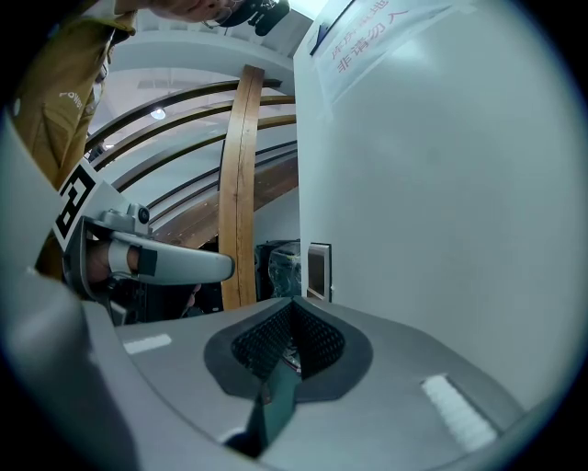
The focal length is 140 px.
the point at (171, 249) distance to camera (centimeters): 8.4
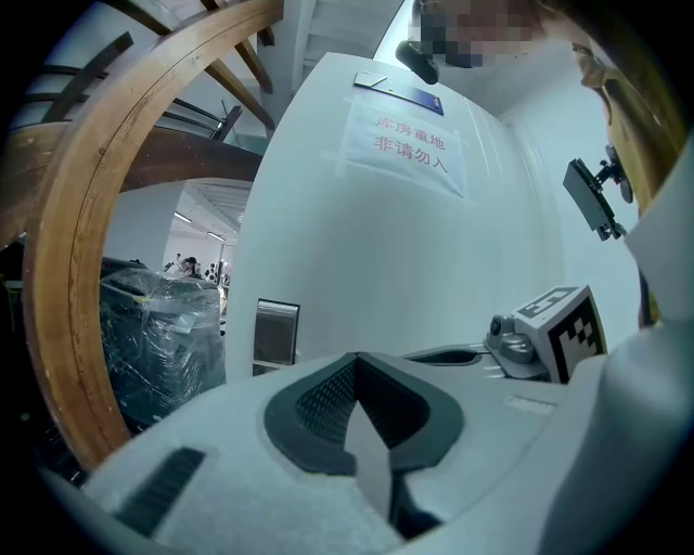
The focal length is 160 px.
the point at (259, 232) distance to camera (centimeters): 24.5
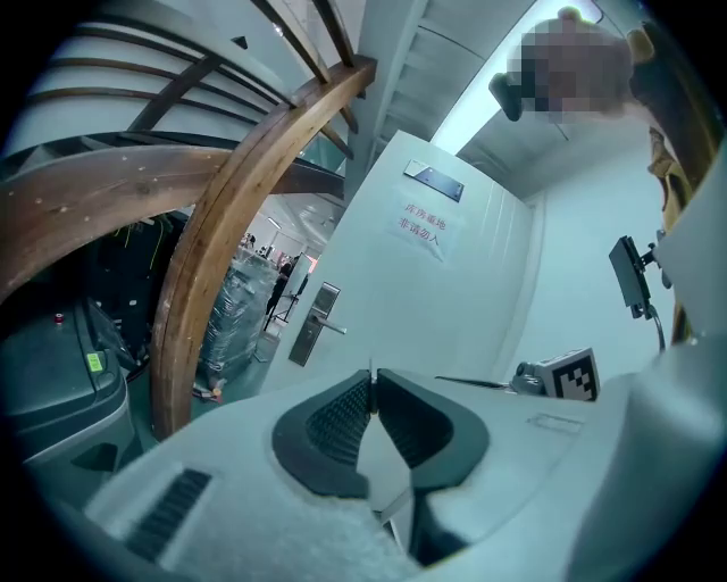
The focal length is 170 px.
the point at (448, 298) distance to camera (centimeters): 64.1
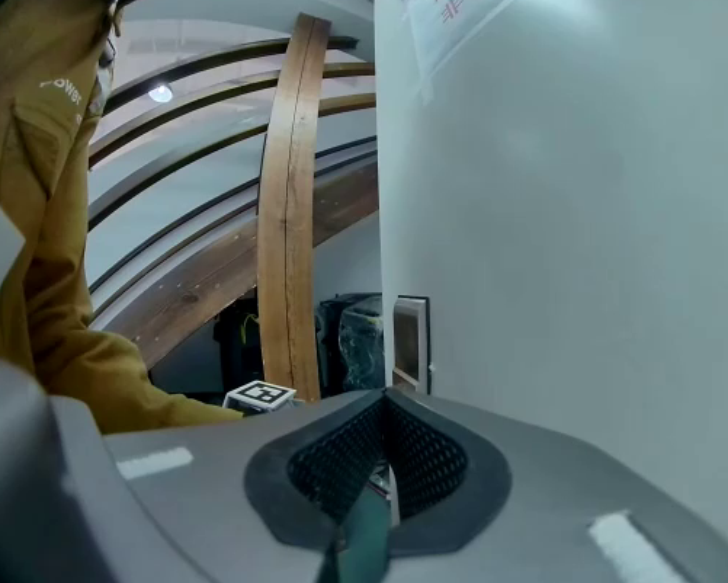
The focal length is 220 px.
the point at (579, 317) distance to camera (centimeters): 8.6
